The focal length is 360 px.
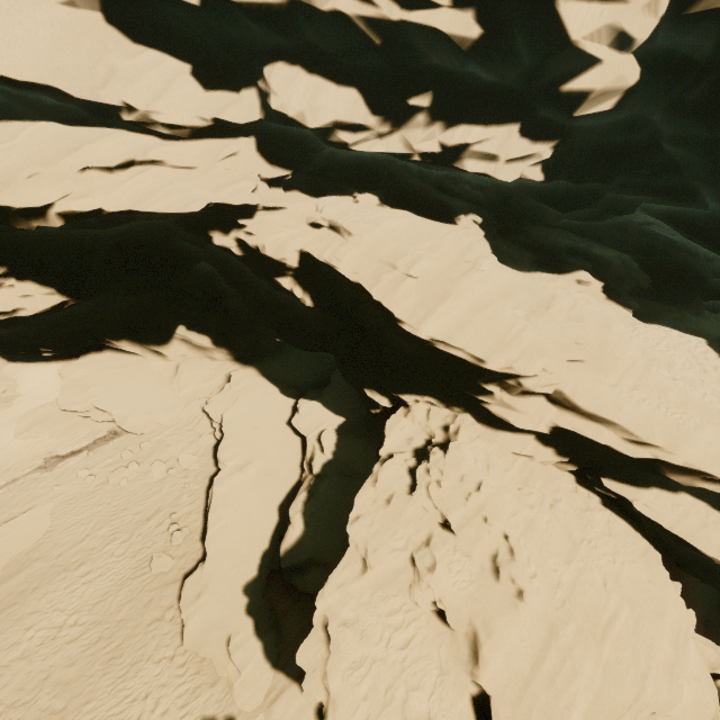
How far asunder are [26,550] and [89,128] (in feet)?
51.1

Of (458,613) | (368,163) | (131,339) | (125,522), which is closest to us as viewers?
(458,613)

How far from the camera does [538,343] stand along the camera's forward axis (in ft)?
33.6

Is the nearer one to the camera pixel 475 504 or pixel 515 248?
pixel 475 504

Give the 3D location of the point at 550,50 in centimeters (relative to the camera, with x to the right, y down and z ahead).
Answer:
(455, -740, 859)

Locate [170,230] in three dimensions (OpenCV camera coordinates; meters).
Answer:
(-7.35, -5.04, 13.96)

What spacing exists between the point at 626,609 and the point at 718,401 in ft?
21.3

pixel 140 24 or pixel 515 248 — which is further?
pixel 515 248

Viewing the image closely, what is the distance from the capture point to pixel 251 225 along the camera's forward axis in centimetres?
1177

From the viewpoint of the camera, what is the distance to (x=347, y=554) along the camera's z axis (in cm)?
984

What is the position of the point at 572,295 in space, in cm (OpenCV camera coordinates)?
(723, -221, 1228)

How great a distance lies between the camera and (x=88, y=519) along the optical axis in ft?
49.3

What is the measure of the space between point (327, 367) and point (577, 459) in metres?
13.9

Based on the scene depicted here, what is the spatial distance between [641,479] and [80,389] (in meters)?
25.8

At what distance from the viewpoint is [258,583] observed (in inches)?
482

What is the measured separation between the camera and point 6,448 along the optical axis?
18.2 metres

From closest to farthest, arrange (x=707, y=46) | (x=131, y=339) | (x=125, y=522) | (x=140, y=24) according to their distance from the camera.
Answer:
(x=707, y=46), (x=140, y=24), (x=125, y=522), (x=131, y=339)

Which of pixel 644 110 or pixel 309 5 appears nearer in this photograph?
pixel 309 5

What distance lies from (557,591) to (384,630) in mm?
4292

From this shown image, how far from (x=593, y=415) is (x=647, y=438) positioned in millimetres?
1309

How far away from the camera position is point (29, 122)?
34.1ft

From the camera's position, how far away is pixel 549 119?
10.6 meters

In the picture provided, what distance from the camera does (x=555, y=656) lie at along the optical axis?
7777 mm
